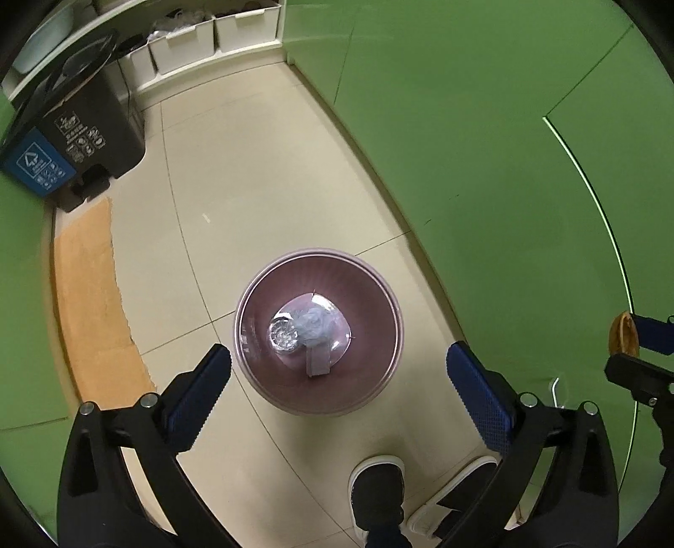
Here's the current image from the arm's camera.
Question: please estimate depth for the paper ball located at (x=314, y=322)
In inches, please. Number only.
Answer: 17.8

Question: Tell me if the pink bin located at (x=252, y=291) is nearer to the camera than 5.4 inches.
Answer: Nope.

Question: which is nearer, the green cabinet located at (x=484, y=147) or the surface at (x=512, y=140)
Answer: surface at (x=512, y=140)

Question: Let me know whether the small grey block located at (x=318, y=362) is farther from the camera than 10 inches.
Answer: Yep.

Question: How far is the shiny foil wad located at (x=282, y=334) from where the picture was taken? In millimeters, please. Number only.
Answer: 443

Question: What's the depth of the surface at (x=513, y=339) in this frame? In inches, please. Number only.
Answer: 14.2

